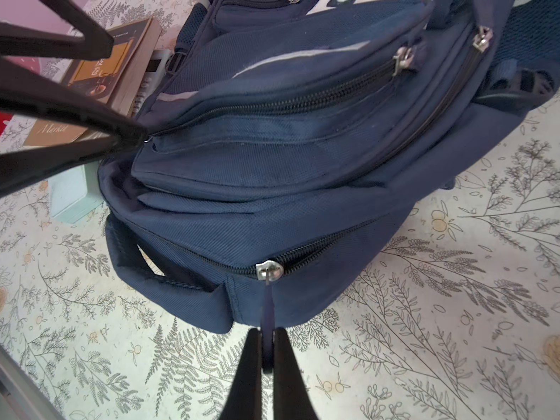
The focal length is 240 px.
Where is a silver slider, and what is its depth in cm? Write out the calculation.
Position in the image: (269, 271)
Opposite edges: (256, 273), (283, 268)
Size in the image = √((283 - 256)² + (273 - 268)²) = 27 px
Real size ≈ 1.3 cm
Distance from the camera = focal length × real size / size in the image = 240 × 1.3 / 27 = 11.6 cm
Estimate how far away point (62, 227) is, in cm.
33.4
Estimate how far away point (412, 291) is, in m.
0.190
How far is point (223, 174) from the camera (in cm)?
12.0
